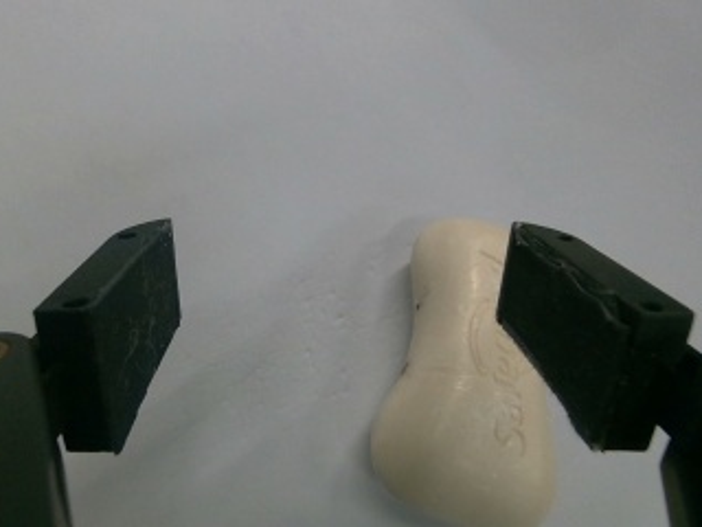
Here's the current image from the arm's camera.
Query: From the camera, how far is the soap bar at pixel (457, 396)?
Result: I'd estimate 12.8 cm.
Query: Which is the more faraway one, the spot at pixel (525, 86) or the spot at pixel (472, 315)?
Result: The more distant is the spot at pixel (525, 86).
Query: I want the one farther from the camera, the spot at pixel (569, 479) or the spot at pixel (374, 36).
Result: The spot at pixel (374, 36), it's more distant.
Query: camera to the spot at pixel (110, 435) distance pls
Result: Close to 7.3 cm.
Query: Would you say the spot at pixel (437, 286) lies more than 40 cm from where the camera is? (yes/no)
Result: no
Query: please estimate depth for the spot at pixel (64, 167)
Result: 16.1 cm or so.
